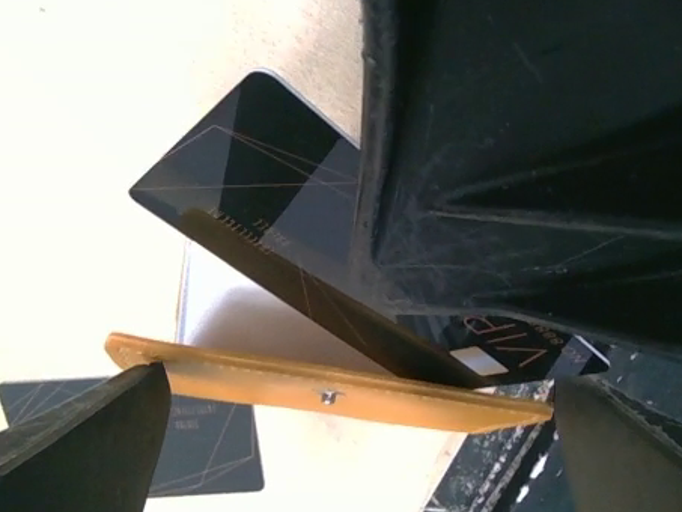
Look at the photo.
The spot at (408, 268) closer than 180 mm to the lens?
1) No
2) Yes
Answer: 2)
Determine whether the spot at (420, 121) or the spot at (97, 490) is closer to the camera.
1) the spot at (97, 490)
2) the spot at (420, 121)
Answer: 2)
Report the depth value at the spot at (86, 497).
1) 71 mm
2) 108 mm
Answer: 2)
Distance of the spot at (112, 73) from the lens?
1) 544 mm
2) 186 mm
3) 109 mm
4) 318 mm
Answer: 2)
